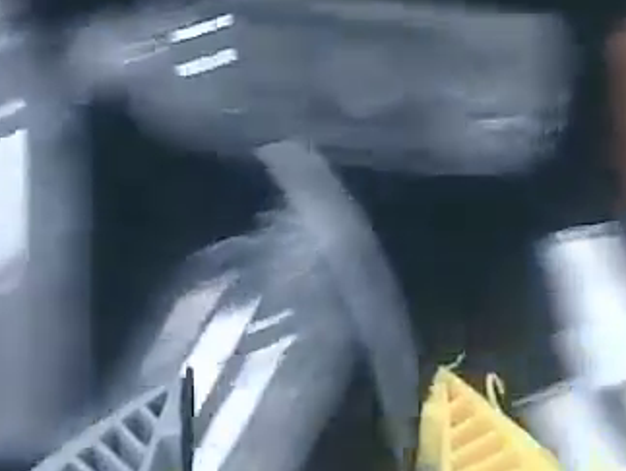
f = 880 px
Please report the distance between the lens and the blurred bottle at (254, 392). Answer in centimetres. 20.8 cm.
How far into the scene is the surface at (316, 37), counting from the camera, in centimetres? 23.9 cm.
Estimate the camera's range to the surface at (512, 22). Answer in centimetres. 26.0 cm.
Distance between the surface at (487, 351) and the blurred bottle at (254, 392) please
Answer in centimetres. 6.2 cm.
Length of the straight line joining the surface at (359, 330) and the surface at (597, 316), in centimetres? 6.4 cm.
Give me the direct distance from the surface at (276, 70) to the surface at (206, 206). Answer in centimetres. 4.2 cm.
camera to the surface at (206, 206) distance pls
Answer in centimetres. 22.2 cm.
